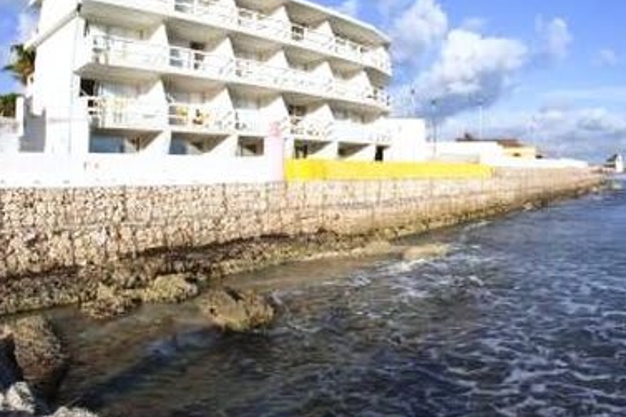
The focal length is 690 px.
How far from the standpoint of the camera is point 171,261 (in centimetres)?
2012

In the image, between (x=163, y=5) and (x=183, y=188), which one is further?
(x=163, y=5)

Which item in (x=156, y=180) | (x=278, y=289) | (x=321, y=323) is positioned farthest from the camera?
(x=156, y=180)

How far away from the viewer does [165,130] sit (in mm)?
31407

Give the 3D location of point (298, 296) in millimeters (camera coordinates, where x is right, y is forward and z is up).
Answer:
(-323, 17290, -2144)

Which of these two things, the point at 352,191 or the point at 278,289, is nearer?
the point at 278,289

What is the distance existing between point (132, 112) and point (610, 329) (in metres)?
23.1

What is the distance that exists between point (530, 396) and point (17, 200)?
14246mm

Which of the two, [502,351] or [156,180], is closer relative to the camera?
[502,351]

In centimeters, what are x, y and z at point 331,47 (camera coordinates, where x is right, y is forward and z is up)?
(115, 4175, 980)

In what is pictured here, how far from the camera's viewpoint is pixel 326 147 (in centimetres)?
4082

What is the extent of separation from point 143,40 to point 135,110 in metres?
3.94

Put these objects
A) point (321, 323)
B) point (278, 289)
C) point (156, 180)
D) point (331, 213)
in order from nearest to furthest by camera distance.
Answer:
1. point (321, 323)
2. point (278, 289)
3. point (156, 180)
4. point (331, 213)

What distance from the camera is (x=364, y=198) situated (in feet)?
98.8

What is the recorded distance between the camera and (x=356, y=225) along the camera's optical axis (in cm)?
2944

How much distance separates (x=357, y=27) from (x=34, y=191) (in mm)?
30599

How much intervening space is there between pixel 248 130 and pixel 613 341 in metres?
24.7

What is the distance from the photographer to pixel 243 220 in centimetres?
2450

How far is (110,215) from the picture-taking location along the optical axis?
68.1ft

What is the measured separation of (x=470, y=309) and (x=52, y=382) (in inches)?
341

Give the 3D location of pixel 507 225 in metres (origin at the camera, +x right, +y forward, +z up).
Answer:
(10.11, 35.08, -0.87)

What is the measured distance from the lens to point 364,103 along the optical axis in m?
43.8

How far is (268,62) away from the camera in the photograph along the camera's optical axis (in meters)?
38.6
